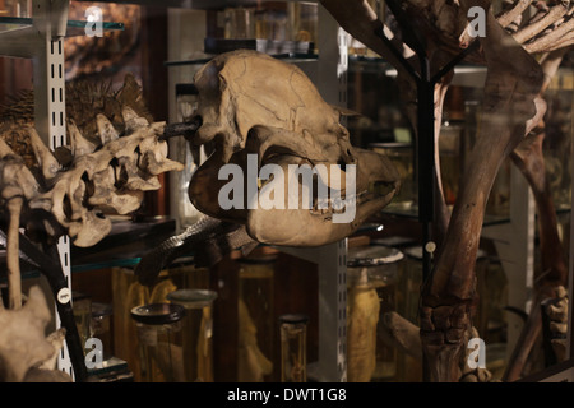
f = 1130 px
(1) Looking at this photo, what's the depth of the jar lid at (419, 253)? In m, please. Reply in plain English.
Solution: Depth: 2.83 m.
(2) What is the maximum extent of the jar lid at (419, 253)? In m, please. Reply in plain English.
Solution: Somewhere around 0.21 m.
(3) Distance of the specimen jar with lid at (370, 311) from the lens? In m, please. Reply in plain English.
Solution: It's 2.67 m away.
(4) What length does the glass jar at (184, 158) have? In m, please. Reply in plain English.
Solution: Around 0.33 m, longest side.
